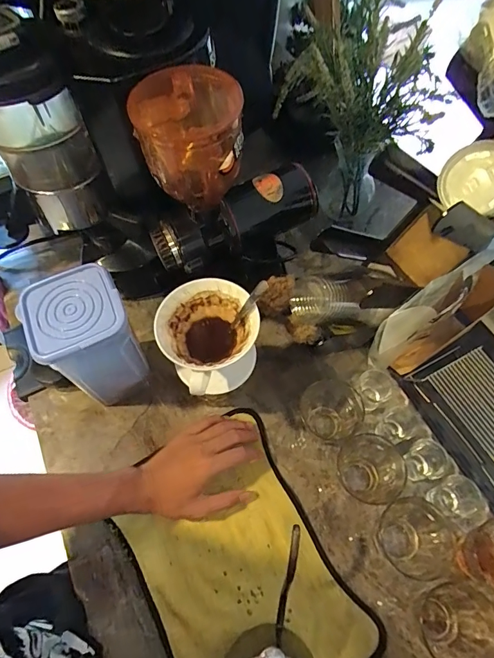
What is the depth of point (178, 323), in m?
0.435
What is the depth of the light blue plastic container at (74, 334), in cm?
52.9
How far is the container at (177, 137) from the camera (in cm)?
41.2
